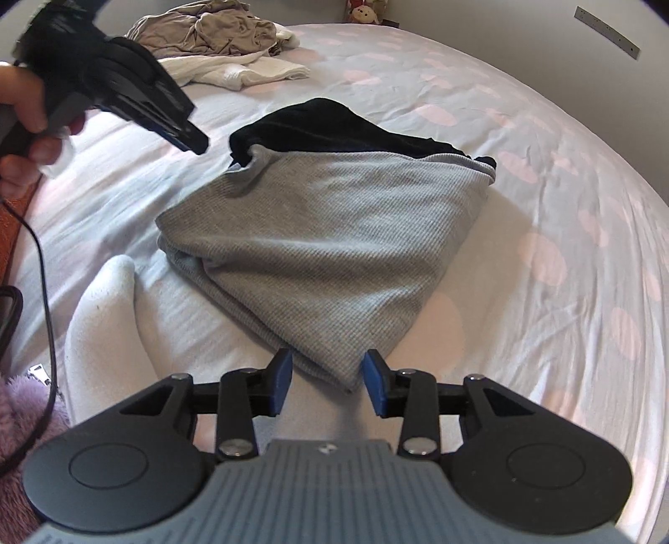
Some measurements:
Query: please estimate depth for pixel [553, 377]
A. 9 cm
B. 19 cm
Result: B.
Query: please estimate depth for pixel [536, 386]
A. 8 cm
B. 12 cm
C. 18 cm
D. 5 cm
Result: C.
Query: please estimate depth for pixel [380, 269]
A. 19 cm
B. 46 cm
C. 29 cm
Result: A.
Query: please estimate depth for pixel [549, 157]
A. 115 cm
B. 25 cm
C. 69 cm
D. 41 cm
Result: D.
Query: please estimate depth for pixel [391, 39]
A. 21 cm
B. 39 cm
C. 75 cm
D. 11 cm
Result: C.
